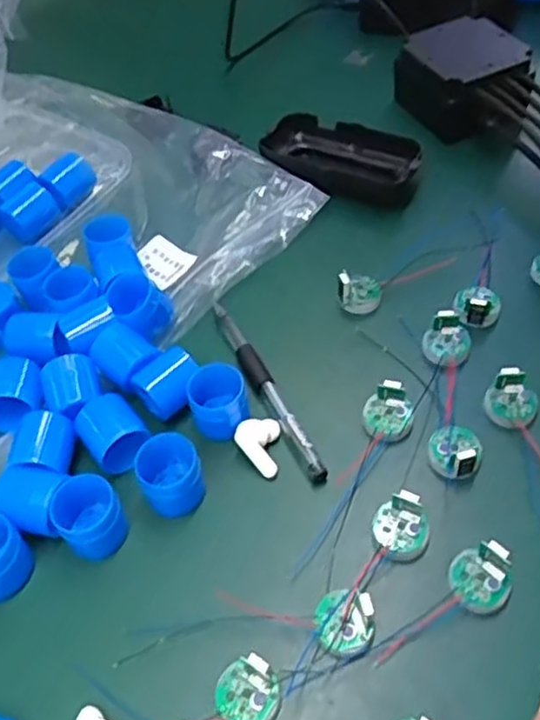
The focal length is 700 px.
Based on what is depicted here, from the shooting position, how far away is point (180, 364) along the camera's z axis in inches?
14.39

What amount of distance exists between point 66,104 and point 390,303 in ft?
1.07

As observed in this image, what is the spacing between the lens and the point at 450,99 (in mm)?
481

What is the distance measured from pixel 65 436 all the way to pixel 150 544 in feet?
0.23

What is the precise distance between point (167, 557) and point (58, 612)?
0.05 metres

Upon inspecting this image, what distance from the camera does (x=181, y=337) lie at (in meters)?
0.41

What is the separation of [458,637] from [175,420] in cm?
17.2

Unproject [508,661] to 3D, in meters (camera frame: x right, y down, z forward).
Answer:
(0.097, 0.122, 0.289)

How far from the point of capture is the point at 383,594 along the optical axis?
0.31 meters

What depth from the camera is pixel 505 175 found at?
1.550 feet

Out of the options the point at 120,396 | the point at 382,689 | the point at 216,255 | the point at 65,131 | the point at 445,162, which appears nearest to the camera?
the point at 382,689

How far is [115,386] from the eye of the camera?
1.250ft

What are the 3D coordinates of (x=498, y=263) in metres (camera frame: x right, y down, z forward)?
(0.139, -0.059, 0.421)

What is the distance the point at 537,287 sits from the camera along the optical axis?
414mm

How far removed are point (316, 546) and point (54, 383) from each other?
0.519ft

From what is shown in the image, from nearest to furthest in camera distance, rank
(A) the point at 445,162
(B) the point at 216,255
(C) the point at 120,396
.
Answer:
(C) the point at 120,396 → (B) the point at 216,255 → (A) the point at 445,162

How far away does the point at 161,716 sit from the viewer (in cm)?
29.5

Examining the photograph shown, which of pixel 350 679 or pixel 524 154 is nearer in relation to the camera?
pixel 350 679

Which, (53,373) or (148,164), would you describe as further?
(148,164)

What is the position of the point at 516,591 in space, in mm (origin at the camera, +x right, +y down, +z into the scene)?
(105, 98, 301)

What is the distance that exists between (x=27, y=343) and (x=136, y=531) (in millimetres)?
125

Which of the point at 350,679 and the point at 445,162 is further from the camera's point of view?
the point at 445,162

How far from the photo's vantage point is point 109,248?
16.85 inches
